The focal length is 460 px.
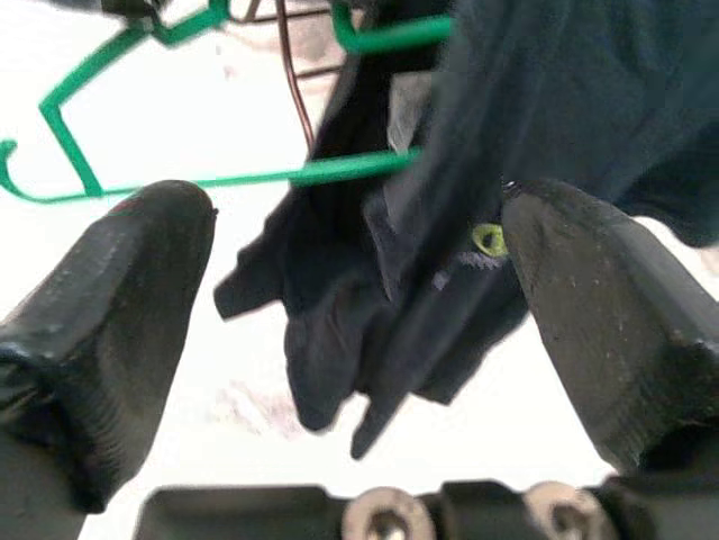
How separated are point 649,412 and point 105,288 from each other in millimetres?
75

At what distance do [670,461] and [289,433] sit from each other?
0.792m

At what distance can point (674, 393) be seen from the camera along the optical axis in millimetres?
59

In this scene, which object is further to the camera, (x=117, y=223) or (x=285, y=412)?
(x=285, y=412)

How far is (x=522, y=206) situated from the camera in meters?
0.091

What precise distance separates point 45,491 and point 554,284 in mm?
83

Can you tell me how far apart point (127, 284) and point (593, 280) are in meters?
0.068

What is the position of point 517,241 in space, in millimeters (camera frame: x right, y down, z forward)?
(33, -5, 95)

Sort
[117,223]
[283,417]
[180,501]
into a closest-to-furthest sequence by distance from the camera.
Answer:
[180,501] → [117,223] → [283,417]

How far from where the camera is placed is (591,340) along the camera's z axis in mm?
71

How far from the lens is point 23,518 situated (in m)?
0.067

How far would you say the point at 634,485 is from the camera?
0.171 feet

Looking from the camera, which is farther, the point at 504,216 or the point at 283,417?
the point at 283,417

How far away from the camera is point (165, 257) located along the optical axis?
73mm

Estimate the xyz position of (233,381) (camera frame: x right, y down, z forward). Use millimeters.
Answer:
(-227, 211, 814)

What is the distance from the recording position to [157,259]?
70 mm

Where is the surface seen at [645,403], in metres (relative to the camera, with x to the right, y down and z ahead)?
(0.039, 0.019, 0.062)

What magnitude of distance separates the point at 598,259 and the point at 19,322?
7.9 cm

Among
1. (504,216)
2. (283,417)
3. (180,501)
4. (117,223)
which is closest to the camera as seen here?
(180,501)

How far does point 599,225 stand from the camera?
0.068 meters

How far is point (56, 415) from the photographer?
6.0cm

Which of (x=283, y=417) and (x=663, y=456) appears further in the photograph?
(x=283, y=417)

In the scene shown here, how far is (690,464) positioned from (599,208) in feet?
0.123
